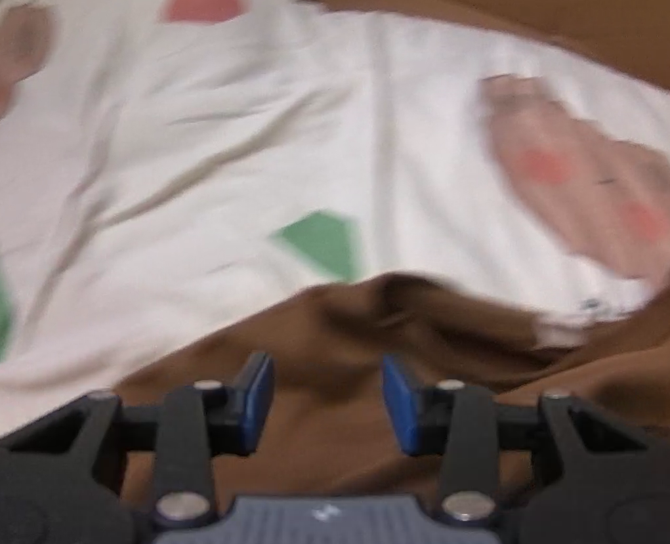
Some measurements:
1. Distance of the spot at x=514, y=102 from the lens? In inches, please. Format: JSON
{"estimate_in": 13.8}
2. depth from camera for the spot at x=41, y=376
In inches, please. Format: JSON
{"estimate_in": 7.9}
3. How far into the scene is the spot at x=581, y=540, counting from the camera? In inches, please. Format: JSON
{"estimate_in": 1.9}
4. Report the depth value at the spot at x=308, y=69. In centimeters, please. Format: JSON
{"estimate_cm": 34.3}
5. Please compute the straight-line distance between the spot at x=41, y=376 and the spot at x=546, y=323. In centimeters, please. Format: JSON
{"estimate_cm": 25.2}
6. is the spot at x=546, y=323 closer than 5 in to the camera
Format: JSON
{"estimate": false}
